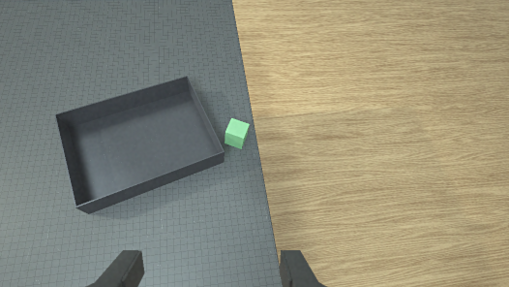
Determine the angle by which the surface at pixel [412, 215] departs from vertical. About 90 deg
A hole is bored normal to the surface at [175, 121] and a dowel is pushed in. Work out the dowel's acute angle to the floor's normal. About 0 deg
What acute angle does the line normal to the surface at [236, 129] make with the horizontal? About 89 deg
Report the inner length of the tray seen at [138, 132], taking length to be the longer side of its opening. About 22.2 cm
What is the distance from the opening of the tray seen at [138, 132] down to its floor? About 3.9 cm
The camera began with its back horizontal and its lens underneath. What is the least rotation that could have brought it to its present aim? About 30 deg
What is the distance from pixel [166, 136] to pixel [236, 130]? About 12.7 cm
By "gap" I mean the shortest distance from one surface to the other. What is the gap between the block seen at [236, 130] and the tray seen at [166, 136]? About 1.6 cm
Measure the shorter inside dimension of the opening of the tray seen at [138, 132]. About 16.3 cm
